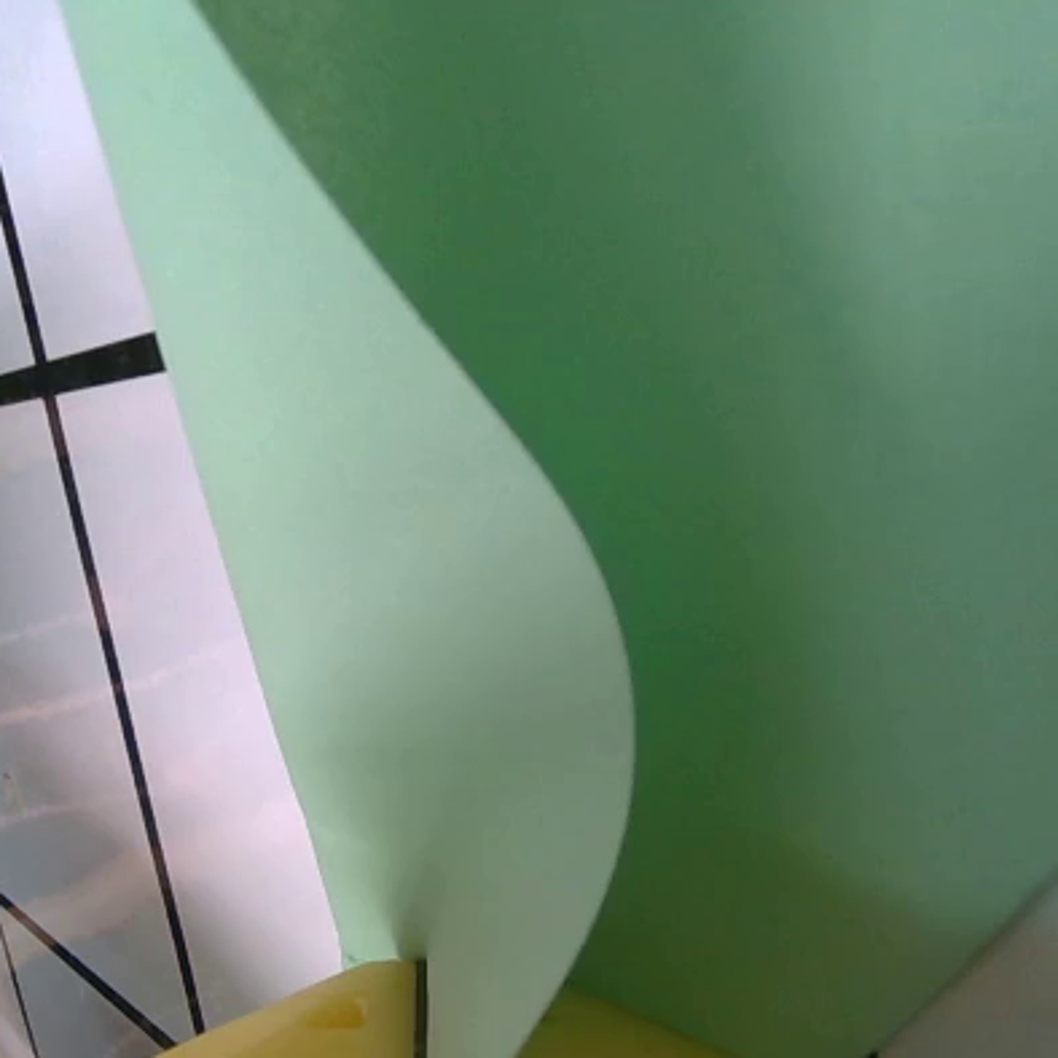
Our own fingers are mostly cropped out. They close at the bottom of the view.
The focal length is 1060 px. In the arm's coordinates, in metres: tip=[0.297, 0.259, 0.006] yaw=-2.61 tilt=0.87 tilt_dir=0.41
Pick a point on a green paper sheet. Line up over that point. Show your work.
Green paper sheet: at (844, 506)
Where the gripper would land: (458, 1001)
Error right in the picture ≈ 0.031 m
Error up in the picture ≈ 0.051 m
Picture right, in the arm's axes = (cos(yaw), sin(yaw)) = (cos(-2.61), sin(-2.61)) = (-0.862, -0.507)
Picture up, in the arm's axes = (-sin(yaw), cos(yaw)) = (0.507, -0.862)
Move = error right · picture right + error up · picture up = 0.031 · (-0.862, -0.507) + 0.051 · (0.507, -0.862) = (-0.001, -0.060) m
New position = tip + move = (0.297, 0.259) + (-0.001, -0.060) = (0.296, 0.199) m
Length of the move = √((-0.001)² + (-0.060)²) = 0.060 m
Lined up already (within 0.02 m)? 0.060 ≥ 0.02, so no
